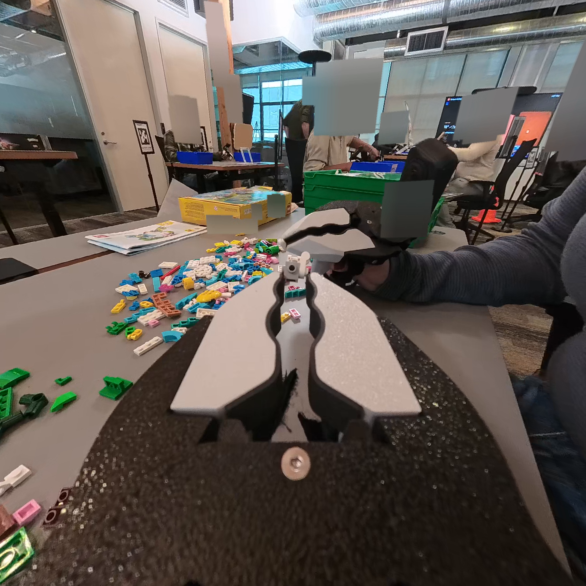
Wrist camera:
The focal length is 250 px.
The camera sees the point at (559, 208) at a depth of 29.0 cm.
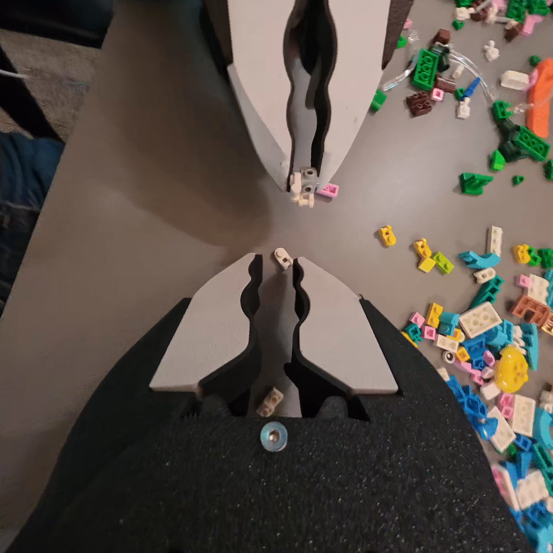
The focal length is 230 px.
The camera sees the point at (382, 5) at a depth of 9.2 cm.
